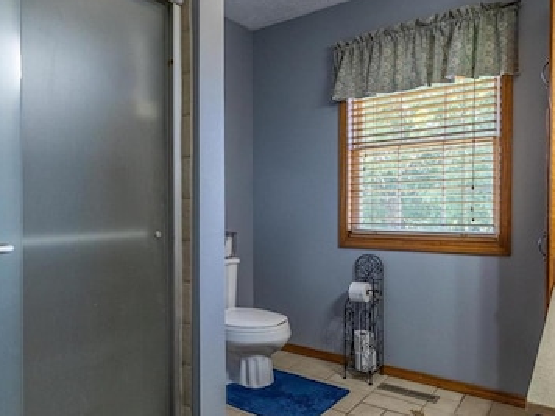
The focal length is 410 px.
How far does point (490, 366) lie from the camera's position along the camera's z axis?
229 cm

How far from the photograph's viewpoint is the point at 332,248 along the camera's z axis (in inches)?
114

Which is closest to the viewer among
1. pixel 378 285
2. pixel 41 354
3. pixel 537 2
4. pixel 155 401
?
pixel 41 354

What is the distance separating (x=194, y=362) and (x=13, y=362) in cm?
60

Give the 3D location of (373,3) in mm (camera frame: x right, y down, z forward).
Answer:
(638, -1349, 2708)

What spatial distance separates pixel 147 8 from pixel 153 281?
98 cm

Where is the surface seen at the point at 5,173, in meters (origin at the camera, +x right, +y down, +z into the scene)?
(-0.73, -0.09, 1.13)

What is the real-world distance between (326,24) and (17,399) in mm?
2758

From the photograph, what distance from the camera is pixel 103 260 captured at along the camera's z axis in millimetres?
1363

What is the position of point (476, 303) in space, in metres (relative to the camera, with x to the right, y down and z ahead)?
(1.16, 0.55, 2.34)

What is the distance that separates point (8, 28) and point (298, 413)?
2069 mm

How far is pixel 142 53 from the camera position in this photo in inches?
58.3

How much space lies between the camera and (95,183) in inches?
52.8

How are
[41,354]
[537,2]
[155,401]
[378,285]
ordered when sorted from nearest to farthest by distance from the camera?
[41,354], [155,401], [537,2], [378,285]

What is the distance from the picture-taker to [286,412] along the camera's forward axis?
7.20ft

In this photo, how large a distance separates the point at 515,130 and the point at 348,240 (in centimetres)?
121

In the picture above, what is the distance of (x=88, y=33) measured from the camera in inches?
52.0

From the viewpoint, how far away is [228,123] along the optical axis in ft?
10.2

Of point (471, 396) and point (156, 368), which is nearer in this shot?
point (156, 368)

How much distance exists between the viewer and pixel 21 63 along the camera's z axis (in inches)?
45.4

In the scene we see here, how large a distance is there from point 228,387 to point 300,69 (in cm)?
224

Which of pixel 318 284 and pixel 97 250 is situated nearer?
pixel 97 250

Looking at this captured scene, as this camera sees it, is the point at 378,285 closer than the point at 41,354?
No
